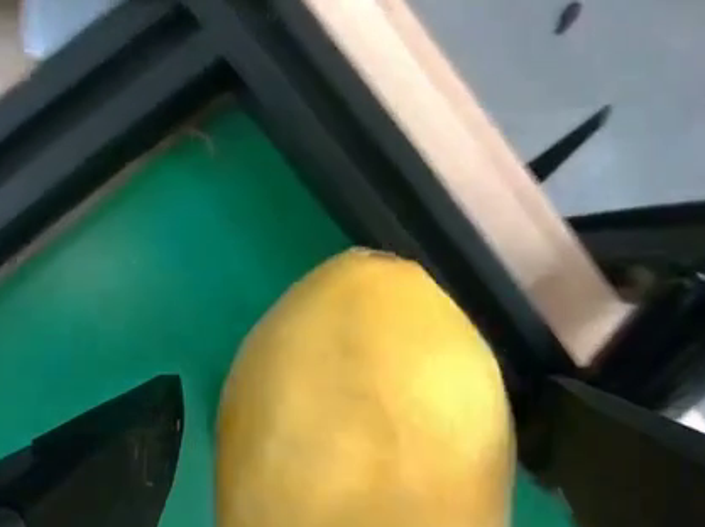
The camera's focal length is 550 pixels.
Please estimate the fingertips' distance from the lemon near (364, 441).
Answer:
about 2.4 cm
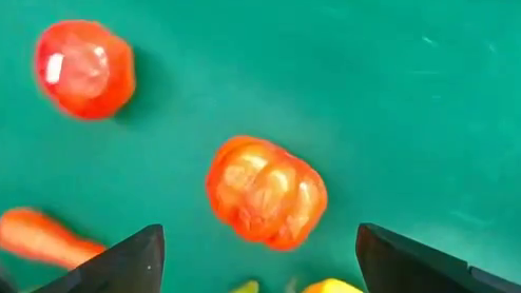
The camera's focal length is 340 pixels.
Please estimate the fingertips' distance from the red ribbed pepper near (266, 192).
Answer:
about 9.6 cm
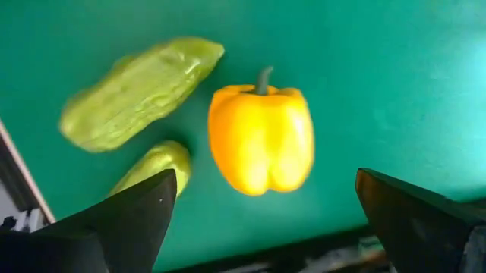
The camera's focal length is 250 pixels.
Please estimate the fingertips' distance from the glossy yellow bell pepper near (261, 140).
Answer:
about 5.6 cm
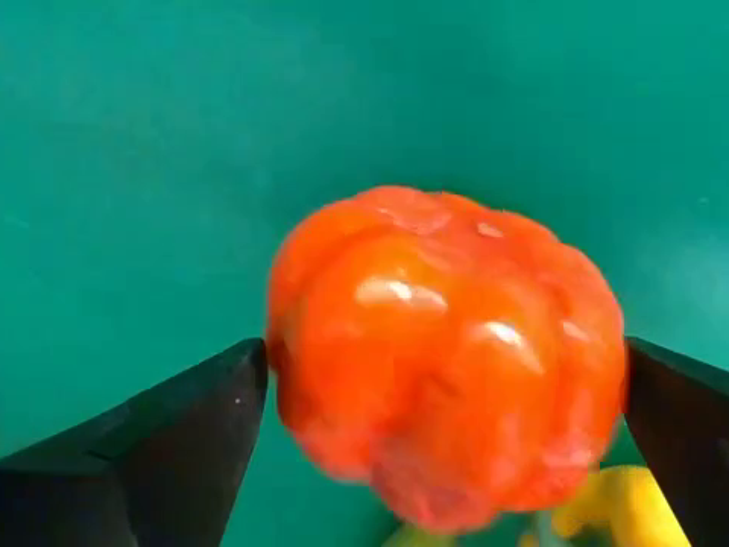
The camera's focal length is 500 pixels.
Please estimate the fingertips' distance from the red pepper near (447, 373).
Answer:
about 2.3 cm
